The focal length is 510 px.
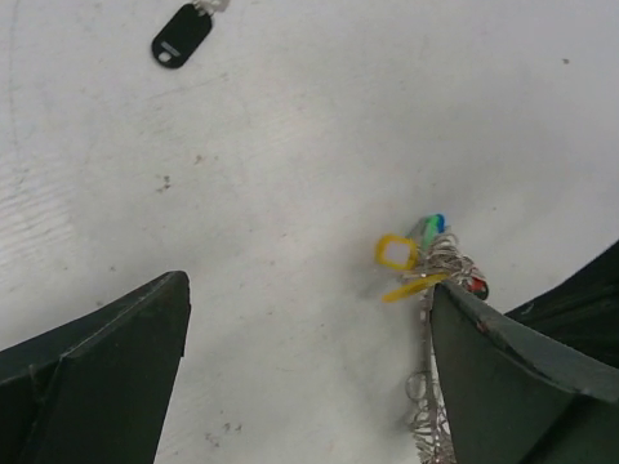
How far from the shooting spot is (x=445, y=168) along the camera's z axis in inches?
16.22

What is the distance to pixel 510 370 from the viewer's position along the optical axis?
0.084m

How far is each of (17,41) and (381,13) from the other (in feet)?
0.836

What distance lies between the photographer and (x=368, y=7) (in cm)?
38.8

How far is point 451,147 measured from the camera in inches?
16.45

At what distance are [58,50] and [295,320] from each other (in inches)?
8.20

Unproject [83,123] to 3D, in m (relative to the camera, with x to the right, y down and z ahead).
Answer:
(-0.123, -0.059, 0.278)

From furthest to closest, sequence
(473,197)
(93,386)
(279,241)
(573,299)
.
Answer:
(473,197) → (279,241) → (573,299) → (93,386)

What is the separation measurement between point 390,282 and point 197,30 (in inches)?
8.46

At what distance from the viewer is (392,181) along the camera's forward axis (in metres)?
0.383

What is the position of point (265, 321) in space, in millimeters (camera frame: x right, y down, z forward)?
(-28, 56, 321)

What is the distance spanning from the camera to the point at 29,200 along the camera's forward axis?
0.262 metres

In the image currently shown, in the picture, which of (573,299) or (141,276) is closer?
(573,299)

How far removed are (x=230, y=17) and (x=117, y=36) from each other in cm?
7.4

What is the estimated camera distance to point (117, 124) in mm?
288

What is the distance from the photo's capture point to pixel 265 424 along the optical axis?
0.313m

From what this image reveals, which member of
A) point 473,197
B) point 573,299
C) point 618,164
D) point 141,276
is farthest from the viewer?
point 618,164

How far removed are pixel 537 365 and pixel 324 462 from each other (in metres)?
0.282

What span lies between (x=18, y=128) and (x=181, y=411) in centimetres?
17.5

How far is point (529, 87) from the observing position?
0.479 metres

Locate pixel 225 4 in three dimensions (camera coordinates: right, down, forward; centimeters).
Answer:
(-5.4, -14.7, 32.8)

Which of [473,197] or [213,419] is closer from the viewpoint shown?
[213,419]
